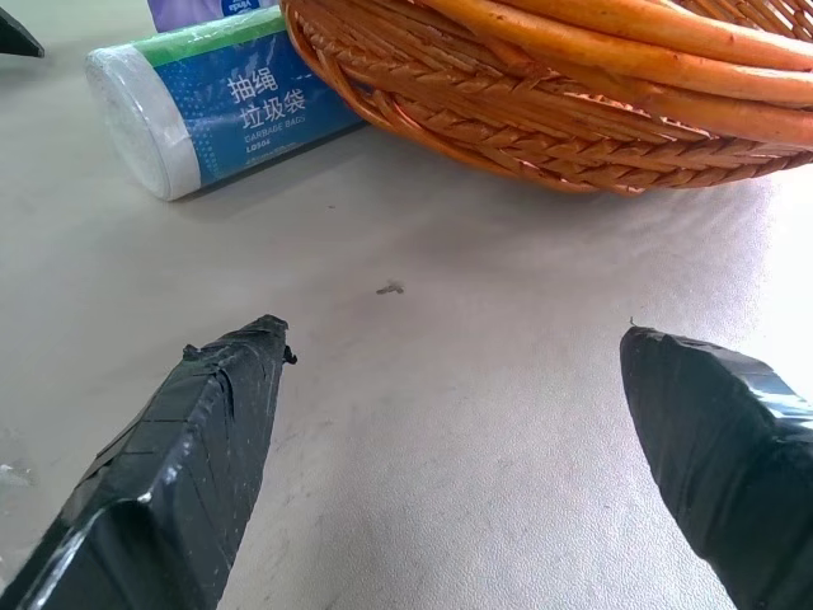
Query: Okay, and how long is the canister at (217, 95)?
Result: 7.9 cm
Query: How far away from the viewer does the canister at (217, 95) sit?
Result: 17.6 cm
